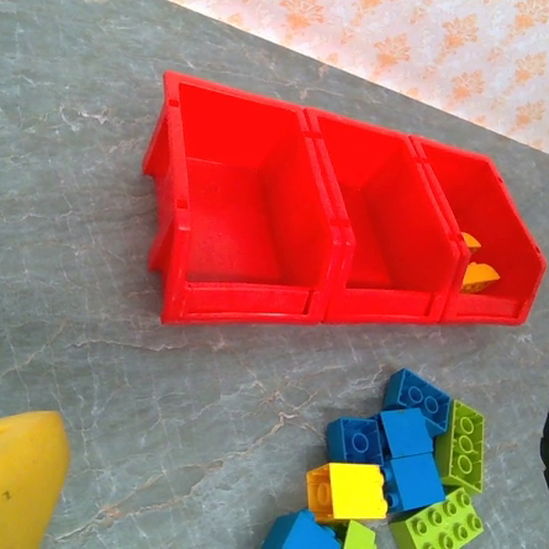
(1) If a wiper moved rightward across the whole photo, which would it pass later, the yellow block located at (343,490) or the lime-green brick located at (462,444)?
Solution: the lime-green brick
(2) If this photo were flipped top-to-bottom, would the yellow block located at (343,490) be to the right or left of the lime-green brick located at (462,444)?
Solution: left
